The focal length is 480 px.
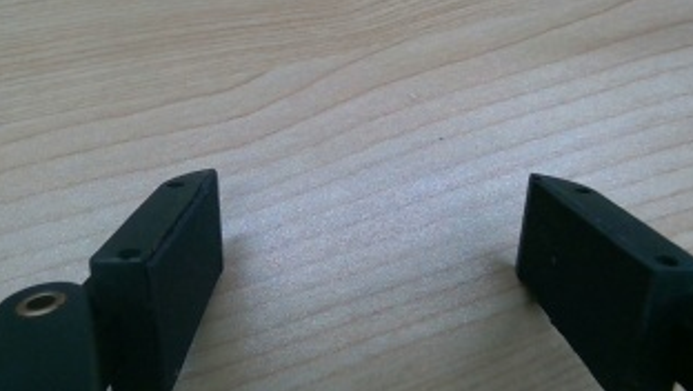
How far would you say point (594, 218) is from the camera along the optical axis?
7.8 centimetres

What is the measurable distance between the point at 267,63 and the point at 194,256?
0.076 m

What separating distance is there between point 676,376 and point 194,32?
0.454 feet

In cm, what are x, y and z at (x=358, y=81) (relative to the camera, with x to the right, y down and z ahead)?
(0.3, -3.2, 13.6)

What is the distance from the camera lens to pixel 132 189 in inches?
4.68

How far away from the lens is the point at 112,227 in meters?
0.115

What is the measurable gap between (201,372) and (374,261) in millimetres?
45

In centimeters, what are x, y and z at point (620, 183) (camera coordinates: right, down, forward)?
(7.0, -0.3, 12.6)

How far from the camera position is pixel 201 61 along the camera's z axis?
5.39 inches

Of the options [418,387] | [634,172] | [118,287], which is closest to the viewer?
[118,287]

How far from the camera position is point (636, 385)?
0.071 meters

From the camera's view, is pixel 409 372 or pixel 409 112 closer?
pixel 409 372

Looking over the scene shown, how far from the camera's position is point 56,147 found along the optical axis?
0.123 metres

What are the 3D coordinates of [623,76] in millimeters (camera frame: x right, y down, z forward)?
(79, -34, 140)

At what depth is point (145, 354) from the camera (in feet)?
0.222

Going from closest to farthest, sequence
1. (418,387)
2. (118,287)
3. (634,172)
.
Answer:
(118,287) → (418,387) → (634,172)

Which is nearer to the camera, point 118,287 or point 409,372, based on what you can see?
point 118,287

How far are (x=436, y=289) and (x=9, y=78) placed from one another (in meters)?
0.130

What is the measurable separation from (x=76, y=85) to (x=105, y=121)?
0.016 meters

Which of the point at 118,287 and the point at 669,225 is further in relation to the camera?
the point at 669,225

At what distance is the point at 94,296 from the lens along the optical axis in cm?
6.5

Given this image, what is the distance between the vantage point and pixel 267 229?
116 mm

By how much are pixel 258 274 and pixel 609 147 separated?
97 mm
